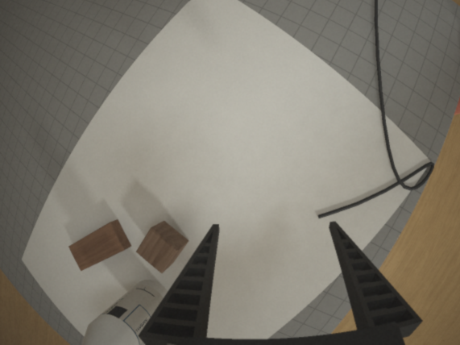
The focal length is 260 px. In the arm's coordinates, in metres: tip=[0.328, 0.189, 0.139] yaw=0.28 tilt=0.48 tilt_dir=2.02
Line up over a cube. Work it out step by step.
Cube: at (162, 246)
Spot straight below the gripper: (276, 199)
Error right in the picture ≈ -0.107 m
Error up in the picture ≈ -0.043 m
Picture right, in the arm's axes = (cos(yaw), sin(yaw)) = (cos(0.28), sin(0.28)) = (0.961, 0.276)
Picture up, in the arm's axes = (-sin(yaw), cos(yaw)) = (-0.276, 0.961)
Move = error right · picture right + error up · picture up = -0.107 · (0.961, 0.276) + (-0.043) · (-0.276, 0.961) = (-0.091, -0.071) m
New position = tip + move = (0.328, 0.189) + (-0.091, -0.071) = (0.237, 0.118) m
Length of the move = √((-0.091)² + (-0.071)²) = 0.115 m
Lined up already (within 0.02 m)? 0.115 ≥ 0.02, so no
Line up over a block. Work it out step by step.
Block: at (100, 245)
Spot straight below the gripper: (276, 199)
Error right in the picture ≈ -0.199 m
Error up in the picture ≈ -0.060 m
Picture right, in the arm's axes = (cos(yaw), sin(yaw)) = (cos(0.28), sin(0.28)) = (0.961, 0.276)
Picture up, in the arm's axes = (-sin(yaw), cos(yaw)) = (-0.276, 0.961)
Move = error right · picture right + error up · picture up = -0.199 · (0.961, 0.276) + (-0.060) · (-0.276, 0.961) = (-0.175, -0.113) m
New position = tip + move = (0.328, 0.189) + (-0.175, -0.113) = (0.153, 0.076) m
Length of the move = √((-0.175)² + (-0.113)²) = 0.208 m
Lined up already (within 0.02 m)? 0.208 ≥ 0.02, so no
